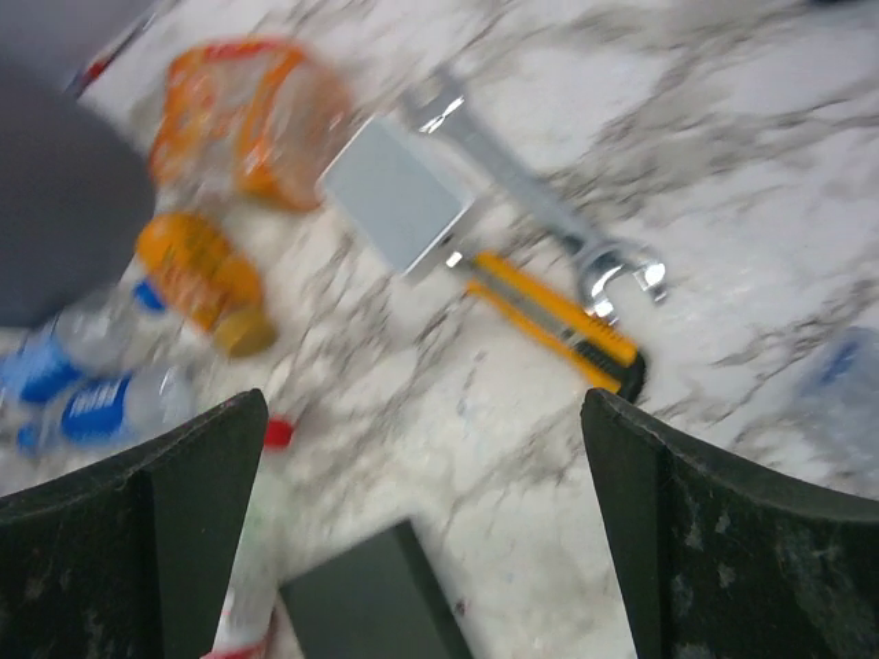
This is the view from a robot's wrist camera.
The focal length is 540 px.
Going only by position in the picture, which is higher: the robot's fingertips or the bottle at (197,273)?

The bottle at (197,273).

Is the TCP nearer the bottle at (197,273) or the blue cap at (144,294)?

The bottle.

